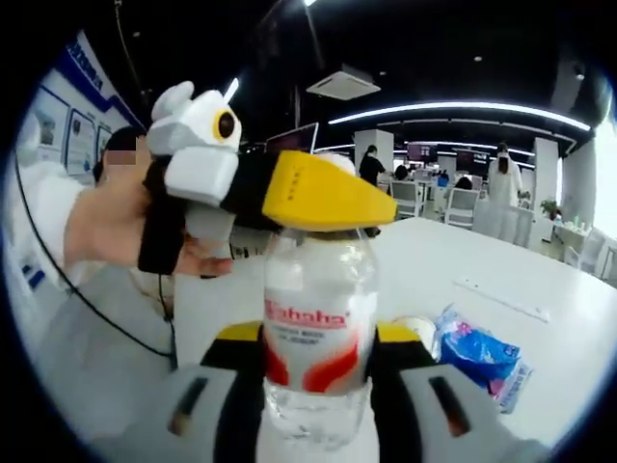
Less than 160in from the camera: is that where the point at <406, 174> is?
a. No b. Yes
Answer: b
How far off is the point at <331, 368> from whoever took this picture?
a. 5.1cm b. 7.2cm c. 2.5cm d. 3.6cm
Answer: b
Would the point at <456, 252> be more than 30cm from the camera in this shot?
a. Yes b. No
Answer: a
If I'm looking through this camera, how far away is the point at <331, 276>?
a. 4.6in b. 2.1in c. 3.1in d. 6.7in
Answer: c
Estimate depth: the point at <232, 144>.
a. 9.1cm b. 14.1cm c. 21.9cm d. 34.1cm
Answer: b
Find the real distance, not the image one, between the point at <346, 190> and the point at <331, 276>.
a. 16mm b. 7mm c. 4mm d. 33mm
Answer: d
